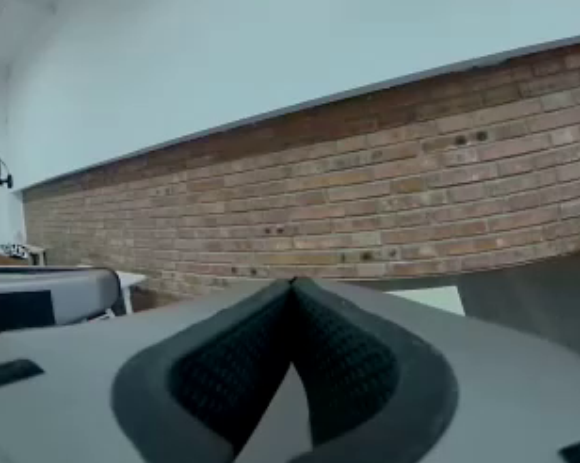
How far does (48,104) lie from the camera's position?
1838 millimetres

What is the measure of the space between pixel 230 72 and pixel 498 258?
1.19 meters

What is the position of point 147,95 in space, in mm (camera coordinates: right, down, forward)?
(-725, -638, 1214)

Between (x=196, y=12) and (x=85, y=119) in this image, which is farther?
(x=85, y=119)

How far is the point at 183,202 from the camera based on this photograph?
1.42 meters

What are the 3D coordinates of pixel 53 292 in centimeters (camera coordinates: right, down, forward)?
(-12.9, 4.2, 13.9)

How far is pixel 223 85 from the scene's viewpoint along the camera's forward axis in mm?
1005

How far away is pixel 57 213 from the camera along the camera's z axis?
225.7 cm

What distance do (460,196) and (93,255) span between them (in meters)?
2.35

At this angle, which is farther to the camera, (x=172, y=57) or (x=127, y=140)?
(x=127, y=140)

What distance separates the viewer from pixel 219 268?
139.0 cm

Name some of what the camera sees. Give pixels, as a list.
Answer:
- box (432, 300)

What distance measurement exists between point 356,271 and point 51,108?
8.426 feet

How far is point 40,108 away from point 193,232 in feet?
6.96

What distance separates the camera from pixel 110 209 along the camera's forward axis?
5.796 ft

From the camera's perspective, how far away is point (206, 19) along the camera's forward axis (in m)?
0.97

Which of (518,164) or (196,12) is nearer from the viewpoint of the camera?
(518,164)

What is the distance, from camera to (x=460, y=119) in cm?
79.5
